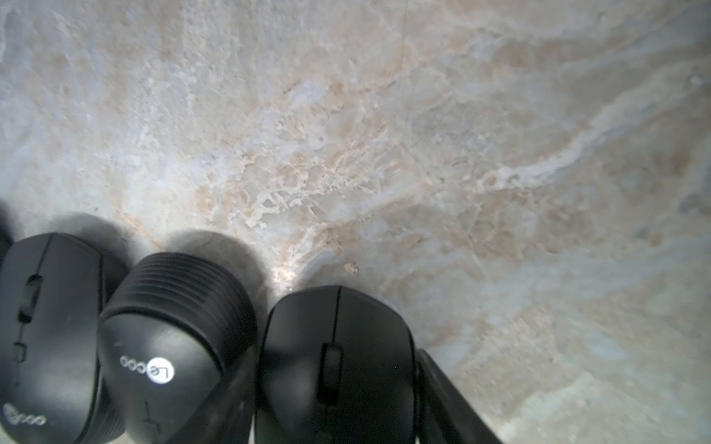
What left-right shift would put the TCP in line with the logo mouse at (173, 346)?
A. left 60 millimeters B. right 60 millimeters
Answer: A.
